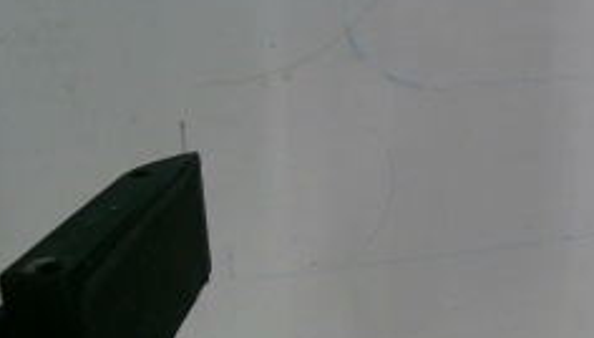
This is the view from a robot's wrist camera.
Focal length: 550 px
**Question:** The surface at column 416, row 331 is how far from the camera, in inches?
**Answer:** 9.3 in

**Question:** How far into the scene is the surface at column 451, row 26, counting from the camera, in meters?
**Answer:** 0.208 m

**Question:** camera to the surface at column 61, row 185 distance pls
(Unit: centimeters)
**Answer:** 21.7 cm

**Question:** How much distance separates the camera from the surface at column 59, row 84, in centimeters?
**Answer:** 20.9 cm

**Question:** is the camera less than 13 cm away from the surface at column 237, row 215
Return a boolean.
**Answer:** false

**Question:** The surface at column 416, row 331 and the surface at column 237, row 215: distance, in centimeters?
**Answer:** 9.2 cm

